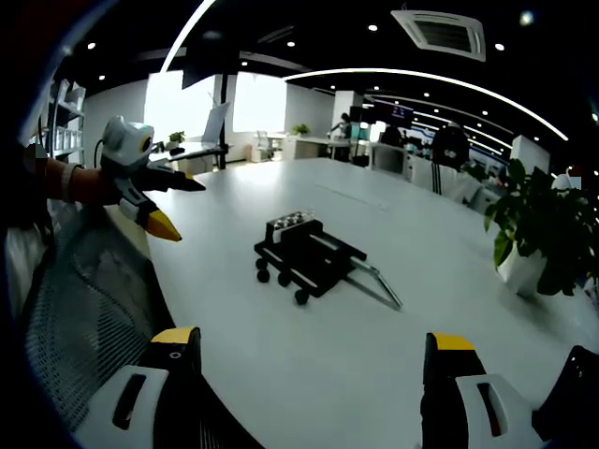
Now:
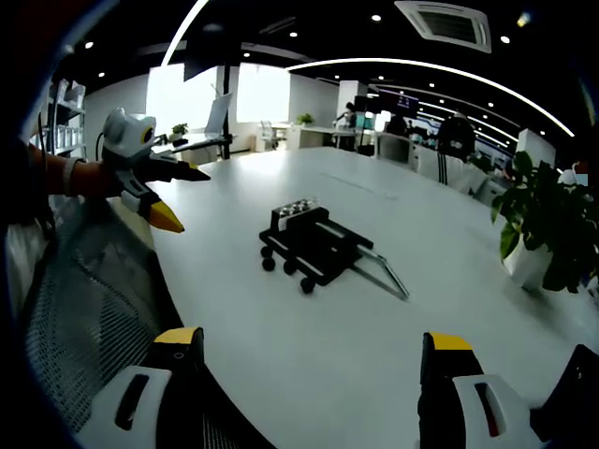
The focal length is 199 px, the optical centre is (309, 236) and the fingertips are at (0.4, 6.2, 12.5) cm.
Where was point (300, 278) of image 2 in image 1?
[294, 290]
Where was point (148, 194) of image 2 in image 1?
[146, 202]
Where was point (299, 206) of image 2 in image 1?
[294, 218]
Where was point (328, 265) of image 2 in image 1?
[322, 276]
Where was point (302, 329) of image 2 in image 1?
[297, 339]
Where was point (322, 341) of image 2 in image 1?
[316, 351]
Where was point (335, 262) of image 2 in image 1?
[329, 273]
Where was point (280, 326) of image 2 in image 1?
[275, 336]
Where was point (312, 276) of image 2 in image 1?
[306, 288]
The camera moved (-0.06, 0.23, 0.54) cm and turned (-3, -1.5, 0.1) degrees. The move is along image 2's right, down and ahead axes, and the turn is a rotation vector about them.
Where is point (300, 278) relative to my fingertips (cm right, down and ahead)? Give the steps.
Same point in image 1: (294, 290)
Lens distortion: small
Corrected for the turn = (294, 290) rotated by (3, 1.5, -0.1) degrees = (299, 279)
Disparity in x = 299 - 300 = -1 px, too small to triangulate
Depth: about 26.8 cm
Right of the camera = (x - centre x) * depth / focal length = (300 - 309) * 26.8 / 199 = -1.2 cm
Down from the camera = (y - centre y) * depth / focal length = (278 - 236) * 26.8 / 199 = 5.7 cm
From the fingertips = (right, down, depth) - fingertips = (-1.2, 5.7, 26.8) - (0.4, 6.2, 12.5) = (-1.6, -0.5, 14.3) cm
Between the fingers? no
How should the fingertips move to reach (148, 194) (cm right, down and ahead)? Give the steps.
Same point in image 1: (146, 202)
Lens distortion: too large to triangulate
Depth: about 17.9 cm
Right of the camera: about -19.6 cm
Down from the camera: about -5.2 cm
From the fingertips = (right, down, depth) - fingertips = (-19.6, -5.2, 17.9) - (0.4, 6.2, 12.5) = (-20.0, -11.4, 5.4) cm
Between the fingers? no
